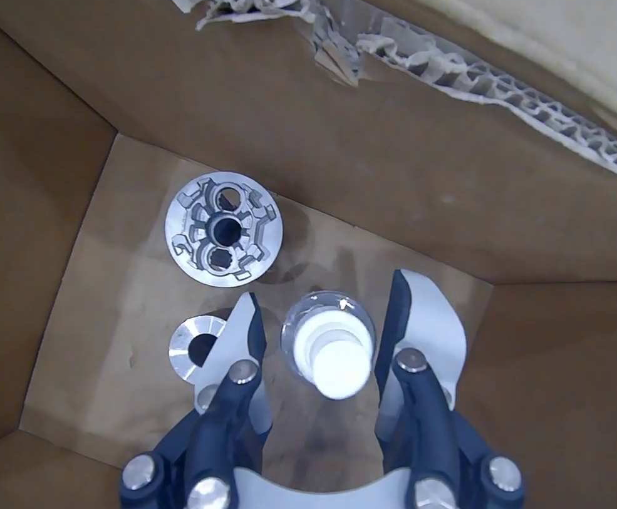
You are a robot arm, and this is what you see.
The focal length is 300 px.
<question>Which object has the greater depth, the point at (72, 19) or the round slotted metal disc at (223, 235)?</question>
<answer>round slotted metal disc at (223, 235)</answer>
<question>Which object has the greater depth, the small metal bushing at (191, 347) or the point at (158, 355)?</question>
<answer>point at (158, 355)</answer>
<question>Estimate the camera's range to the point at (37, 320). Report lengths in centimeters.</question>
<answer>19.8</answer>
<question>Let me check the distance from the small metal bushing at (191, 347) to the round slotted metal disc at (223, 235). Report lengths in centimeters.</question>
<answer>6.6</answer>
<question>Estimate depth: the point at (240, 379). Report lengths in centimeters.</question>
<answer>8.4</answer>
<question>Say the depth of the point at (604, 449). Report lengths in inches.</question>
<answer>3.9</answer>
